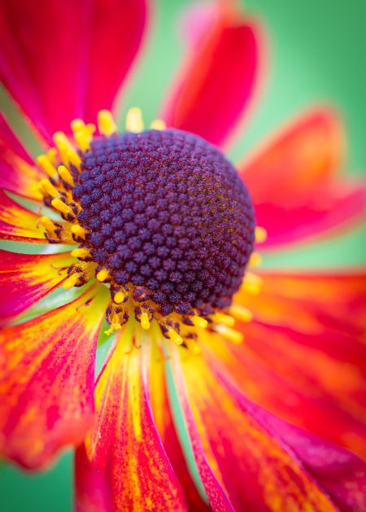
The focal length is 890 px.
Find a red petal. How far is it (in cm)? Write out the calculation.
Pixel: (215, 79)
Edge pixels: (194, 133), (241, 17)
Span in the image = sqrt((241 - 194)^2 + (133 - 17)^2) = 125 px
Actual span ≈ 1.2 cm
Distance = focal length * actual span / span in the image = 890 * 1.2 / 125 = 8.5 cm
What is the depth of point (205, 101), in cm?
8.9
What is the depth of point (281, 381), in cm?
8.2
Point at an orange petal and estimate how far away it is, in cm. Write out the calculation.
Pixel: (125, 444)
Edge pixels: (122, 334), (127, 509)
Span in the image = sqrt((127 - 122)^2 + (509 - 334)^2) = 175 px
Actual span ≈ 1.2 cm
Distance = focal length * actual span / span in the image = 890 * 1.2 / 175 = 6.1 cm
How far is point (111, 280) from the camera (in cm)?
6.8
